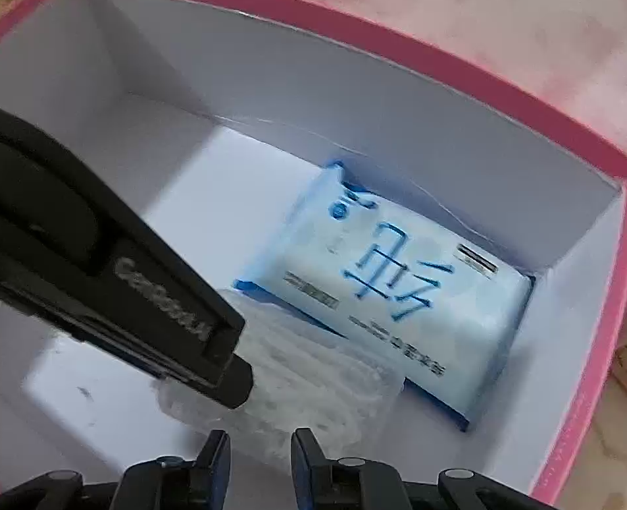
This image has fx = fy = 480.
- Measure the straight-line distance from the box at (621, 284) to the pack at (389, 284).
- 0.100 meters
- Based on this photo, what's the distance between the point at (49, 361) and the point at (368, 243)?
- 0.162 meters
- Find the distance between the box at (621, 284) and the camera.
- 0.129 meters
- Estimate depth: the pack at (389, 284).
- 0.208 meters
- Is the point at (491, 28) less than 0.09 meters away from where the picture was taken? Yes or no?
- no
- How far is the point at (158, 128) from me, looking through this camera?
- 0.268 meters
